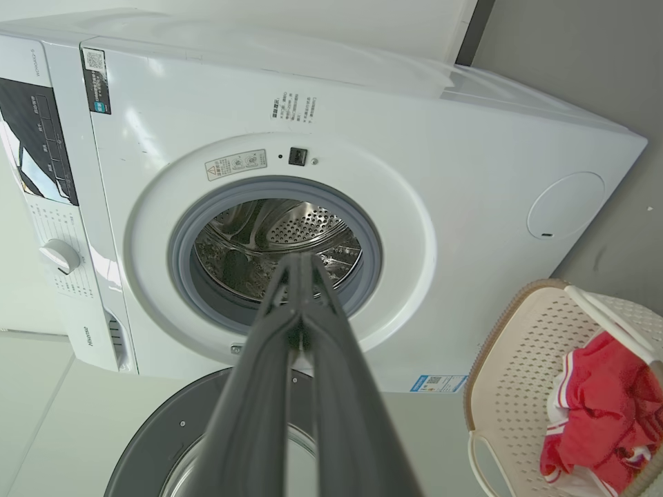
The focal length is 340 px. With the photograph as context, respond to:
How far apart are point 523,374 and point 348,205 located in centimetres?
40.2

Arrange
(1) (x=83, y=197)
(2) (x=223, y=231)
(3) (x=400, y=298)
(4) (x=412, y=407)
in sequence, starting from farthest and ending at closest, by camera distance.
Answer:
(4) (x=412, y=407), (2) (x=223, y=231), (3) (x=400, y=298), (1) (x=83, y=197)

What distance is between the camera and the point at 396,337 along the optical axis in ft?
2.151

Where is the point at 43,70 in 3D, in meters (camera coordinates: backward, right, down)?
(-0.323, -0.304, -0.190)

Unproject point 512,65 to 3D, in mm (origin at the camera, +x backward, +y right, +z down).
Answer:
(-782, 396, -405)

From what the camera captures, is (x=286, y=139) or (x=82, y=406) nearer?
(x=286, y=139)

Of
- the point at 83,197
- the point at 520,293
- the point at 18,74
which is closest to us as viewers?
the point at 18,74

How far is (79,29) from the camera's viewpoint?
0.375 metres

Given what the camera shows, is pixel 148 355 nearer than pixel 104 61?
No

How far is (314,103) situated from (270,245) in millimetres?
619

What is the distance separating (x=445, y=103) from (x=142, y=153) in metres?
0.359

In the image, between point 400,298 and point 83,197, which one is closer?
point 83,197

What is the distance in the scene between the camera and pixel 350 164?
448mm

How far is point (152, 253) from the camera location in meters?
0.492

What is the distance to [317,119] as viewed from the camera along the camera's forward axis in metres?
0.389

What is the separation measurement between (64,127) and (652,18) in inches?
31.59

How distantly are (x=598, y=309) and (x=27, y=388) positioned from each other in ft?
5.078

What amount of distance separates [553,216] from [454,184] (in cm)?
17.2

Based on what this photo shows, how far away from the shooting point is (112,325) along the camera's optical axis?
1.888ft

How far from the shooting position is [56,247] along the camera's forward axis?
459 mm

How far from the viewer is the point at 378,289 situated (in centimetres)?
59.7

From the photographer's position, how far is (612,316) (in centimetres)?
37.9

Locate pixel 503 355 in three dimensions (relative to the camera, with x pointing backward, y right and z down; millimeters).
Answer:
(-565, 269, 168)
